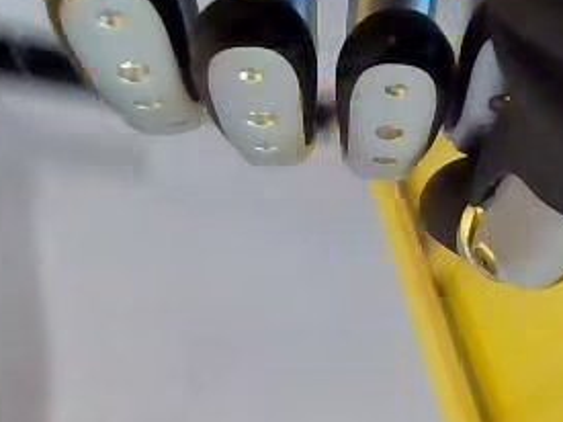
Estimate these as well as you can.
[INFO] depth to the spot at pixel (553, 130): 3 in.
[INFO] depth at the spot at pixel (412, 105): 4 in.
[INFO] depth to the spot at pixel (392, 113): 4 in.
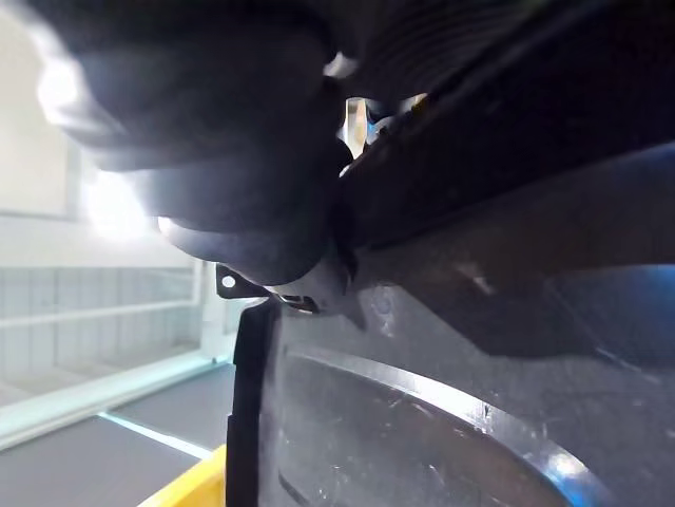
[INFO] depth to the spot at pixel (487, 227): 3 in.
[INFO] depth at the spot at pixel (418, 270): 3 in.
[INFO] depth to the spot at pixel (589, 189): 2 in.
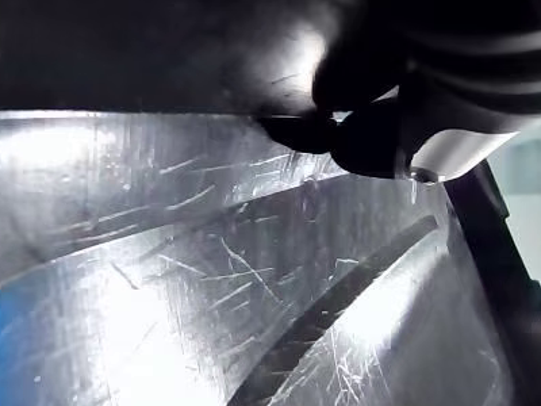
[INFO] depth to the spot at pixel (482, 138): 3 in.
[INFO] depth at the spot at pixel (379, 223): 7 in.
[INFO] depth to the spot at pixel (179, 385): 4 in.
